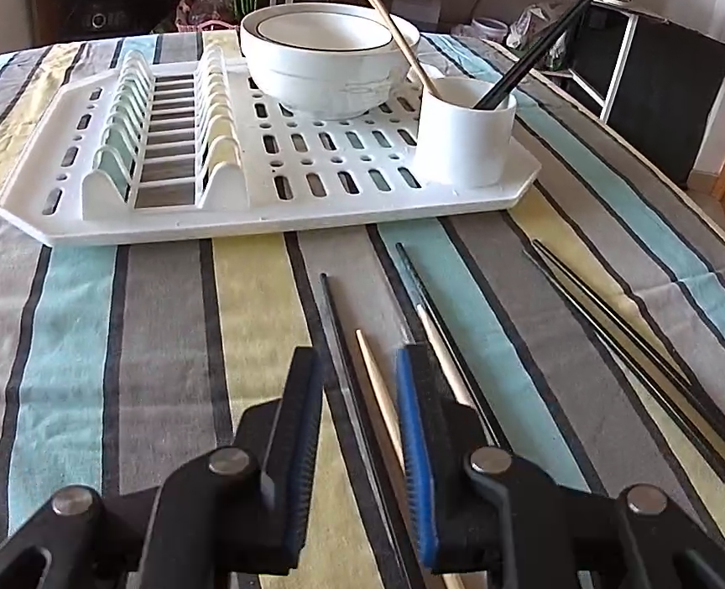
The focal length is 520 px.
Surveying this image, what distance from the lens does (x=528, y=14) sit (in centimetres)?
141.0

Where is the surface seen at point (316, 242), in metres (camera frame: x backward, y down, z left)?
(-0.310, -0.031, 0.028)

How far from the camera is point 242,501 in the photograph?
77 millimetres

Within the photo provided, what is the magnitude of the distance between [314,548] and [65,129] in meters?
0.371

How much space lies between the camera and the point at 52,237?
0.257 m

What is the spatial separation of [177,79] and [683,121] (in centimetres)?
199.4

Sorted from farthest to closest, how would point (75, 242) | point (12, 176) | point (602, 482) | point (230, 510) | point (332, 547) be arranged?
point (12, 176) > point (75, 242) > point (602, 482) > point (332, 547) > point (230, 510)

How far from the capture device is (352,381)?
23.9 cm

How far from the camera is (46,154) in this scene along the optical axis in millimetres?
330

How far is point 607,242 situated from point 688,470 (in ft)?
0.609

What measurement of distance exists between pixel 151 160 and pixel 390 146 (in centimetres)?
18.6

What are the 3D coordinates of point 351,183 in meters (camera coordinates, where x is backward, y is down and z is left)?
(-0.355, -0.077, 0.008)

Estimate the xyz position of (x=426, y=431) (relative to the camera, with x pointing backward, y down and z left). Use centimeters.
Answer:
(-9.2, 2.5, -1.2)

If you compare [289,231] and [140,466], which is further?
[289,231]

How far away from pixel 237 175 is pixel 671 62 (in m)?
1.924

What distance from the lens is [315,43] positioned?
0.427 metres

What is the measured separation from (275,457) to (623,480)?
0.196 meters

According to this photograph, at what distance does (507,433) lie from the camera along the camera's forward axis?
0.227 m

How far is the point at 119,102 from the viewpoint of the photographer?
1.170 feet

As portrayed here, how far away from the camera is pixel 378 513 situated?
0.637 feet

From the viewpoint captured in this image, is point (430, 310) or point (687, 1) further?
point (687, 1)

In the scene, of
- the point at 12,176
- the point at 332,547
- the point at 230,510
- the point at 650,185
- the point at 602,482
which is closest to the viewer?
the point at 230,510

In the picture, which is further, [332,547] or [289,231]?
[289,231]
